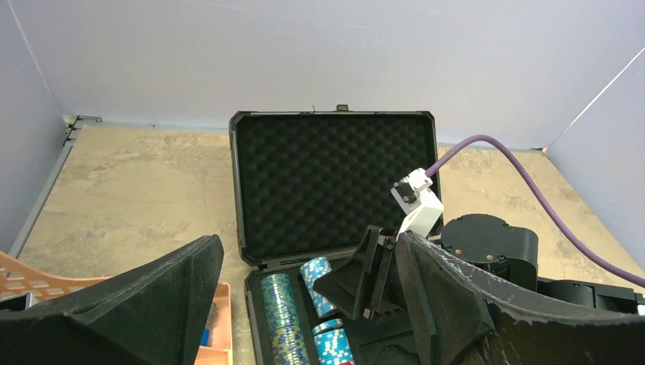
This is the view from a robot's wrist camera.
**Is the lid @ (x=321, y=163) positioned less than 100 mm from the arm's fingertips? Write 1 for yes and 0 for no.**
0

